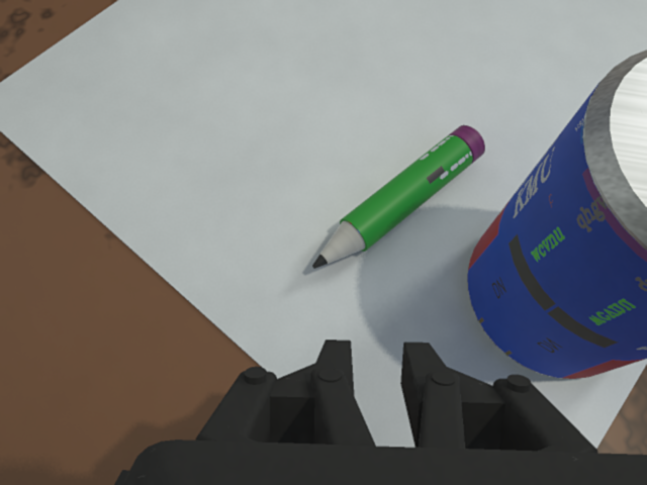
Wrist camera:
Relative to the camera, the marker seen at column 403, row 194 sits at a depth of 22.3 cm.
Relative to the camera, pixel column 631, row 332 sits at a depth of 14.8 cm.
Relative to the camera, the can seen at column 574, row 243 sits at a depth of 13.9 cm.
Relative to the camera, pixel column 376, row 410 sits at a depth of 20.4 cm.
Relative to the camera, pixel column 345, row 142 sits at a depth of 25.3 cm.
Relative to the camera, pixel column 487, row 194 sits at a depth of 24.4 cm.
